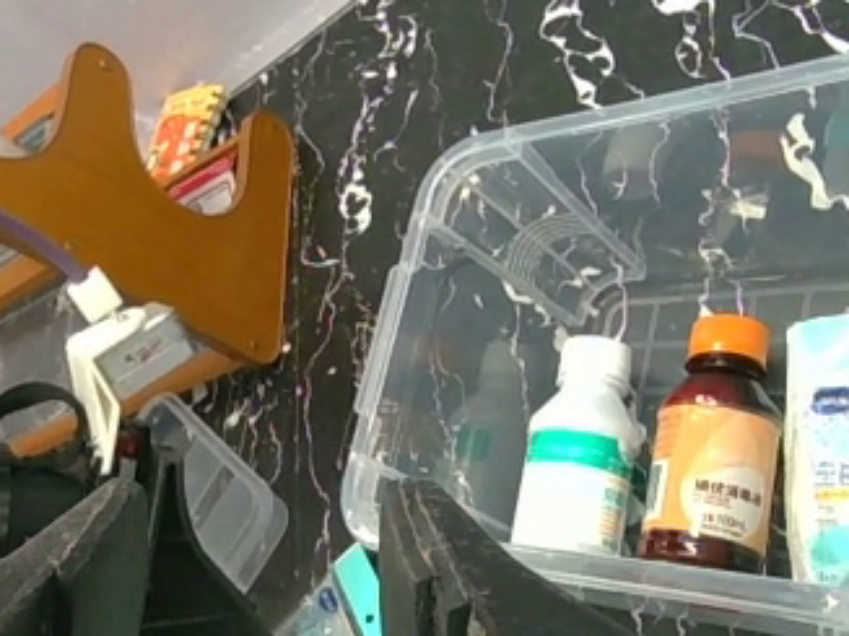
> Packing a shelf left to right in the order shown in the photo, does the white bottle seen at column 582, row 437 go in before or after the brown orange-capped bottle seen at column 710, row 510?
before
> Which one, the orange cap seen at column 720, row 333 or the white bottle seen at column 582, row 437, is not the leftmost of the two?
the orange cap
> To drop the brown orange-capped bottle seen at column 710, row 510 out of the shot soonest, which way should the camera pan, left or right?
left
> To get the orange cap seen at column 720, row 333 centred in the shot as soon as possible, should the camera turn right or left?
right
